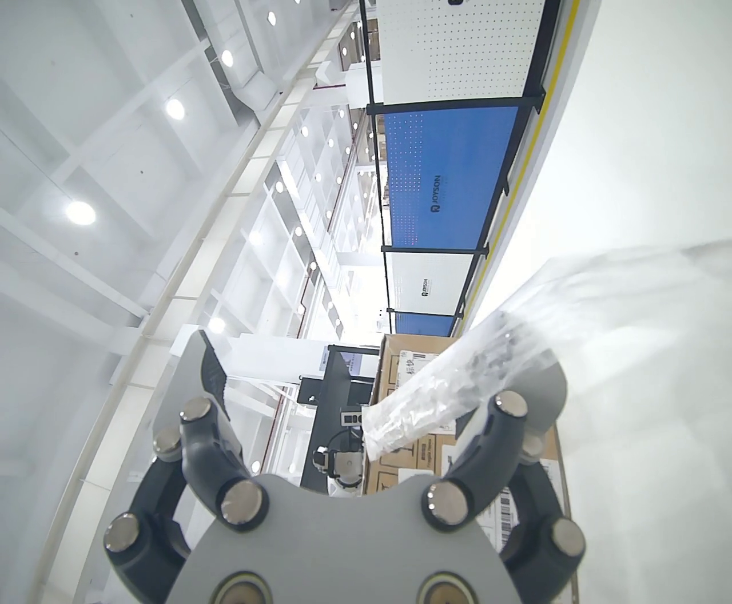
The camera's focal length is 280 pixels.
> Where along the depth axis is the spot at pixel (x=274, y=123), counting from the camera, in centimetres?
559.0 cm
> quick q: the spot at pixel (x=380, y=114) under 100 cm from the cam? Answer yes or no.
no
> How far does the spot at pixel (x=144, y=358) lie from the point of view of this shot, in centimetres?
364.4 cm
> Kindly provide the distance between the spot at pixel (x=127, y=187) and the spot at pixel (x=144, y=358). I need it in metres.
2.436 m
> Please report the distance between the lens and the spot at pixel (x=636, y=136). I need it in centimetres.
91.9 cm
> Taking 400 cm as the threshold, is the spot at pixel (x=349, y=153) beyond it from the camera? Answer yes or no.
yes
